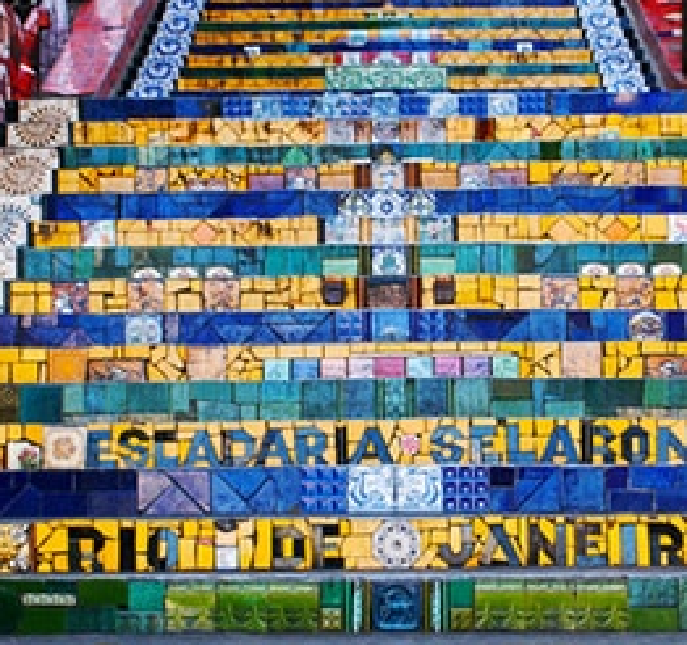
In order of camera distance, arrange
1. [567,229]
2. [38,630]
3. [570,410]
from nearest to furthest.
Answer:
[38,630], [570,410], [567,229]

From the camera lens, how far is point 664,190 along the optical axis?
543cm

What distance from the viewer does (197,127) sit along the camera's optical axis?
6227 millimetres

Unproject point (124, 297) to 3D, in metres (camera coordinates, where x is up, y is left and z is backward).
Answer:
(0.08, 0.71, -5.04)

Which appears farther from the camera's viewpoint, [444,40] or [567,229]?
[444,40]

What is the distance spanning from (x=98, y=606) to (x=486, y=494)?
3.47 feet

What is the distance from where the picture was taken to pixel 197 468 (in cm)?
413

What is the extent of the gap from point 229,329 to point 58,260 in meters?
0.77

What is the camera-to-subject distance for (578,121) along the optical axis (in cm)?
616

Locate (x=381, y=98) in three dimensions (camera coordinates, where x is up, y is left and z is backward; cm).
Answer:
(97, -17, -673)

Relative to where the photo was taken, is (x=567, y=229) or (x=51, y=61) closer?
(x=567, y=229)

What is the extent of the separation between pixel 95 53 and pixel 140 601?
602cm

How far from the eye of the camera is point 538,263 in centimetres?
508

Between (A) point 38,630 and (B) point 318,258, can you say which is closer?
(A) point 38,630

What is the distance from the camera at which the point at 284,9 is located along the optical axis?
1034 centimetres

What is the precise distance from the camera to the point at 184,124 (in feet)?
20.5

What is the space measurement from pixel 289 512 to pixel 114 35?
235 inches

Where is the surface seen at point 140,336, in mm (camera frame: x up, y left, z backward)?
(-46, 634, -4824)

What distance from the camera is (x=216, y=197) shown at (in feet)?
18.1

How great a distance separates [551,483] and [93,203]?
2.28 metres

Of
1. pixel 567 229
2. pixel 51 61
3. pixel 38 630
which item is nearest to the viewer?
pixel 38 630

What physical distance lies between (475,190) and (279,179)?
747 mm

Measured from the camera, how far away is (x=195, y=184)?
226 inches
